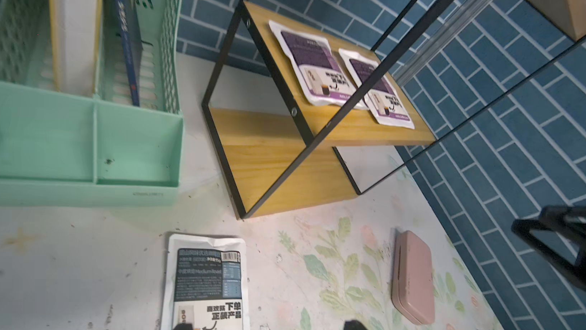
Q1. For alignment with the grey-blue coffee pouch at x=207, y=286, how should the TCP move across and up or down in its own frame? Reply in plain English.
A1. In the gripper's own frame, pointing the fingers straight at the grey-blue coffee pouch at x=207, y=286 calls for a shift of 0.069 m left and 0.127 m down.

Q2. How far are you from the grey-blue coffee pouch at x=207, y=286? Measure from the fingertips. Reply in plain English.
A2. The gap between the jaw tips and the grey-blue coffee pouch at x=207, y=286 is about 0.197 m.

